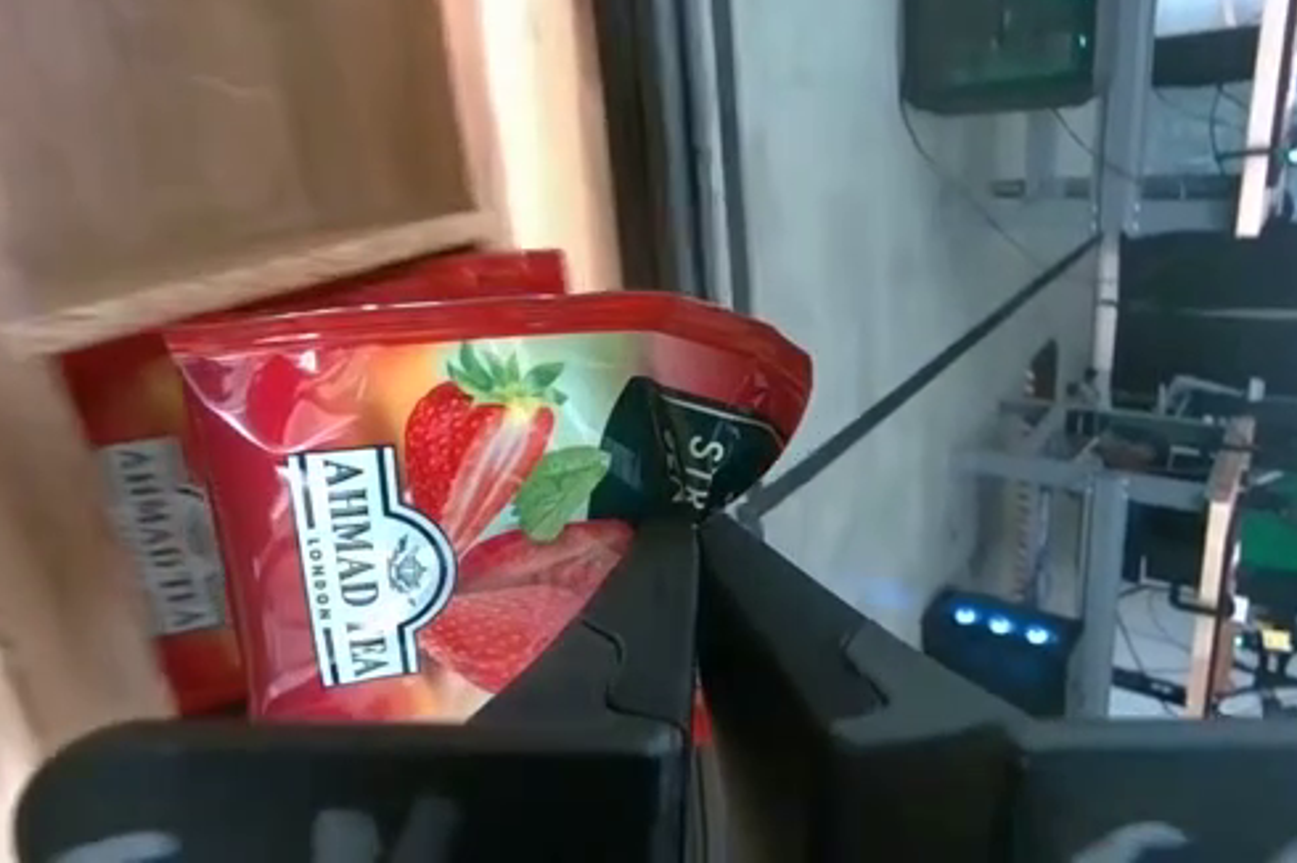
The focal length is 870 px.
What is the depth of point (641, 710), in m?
0.060
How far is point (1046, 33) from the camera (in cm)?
209.9
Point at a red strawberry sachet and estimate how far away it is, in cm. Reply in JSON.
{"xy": [533, 422], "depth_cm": 10.6}
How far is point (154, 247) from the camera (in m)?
0.139
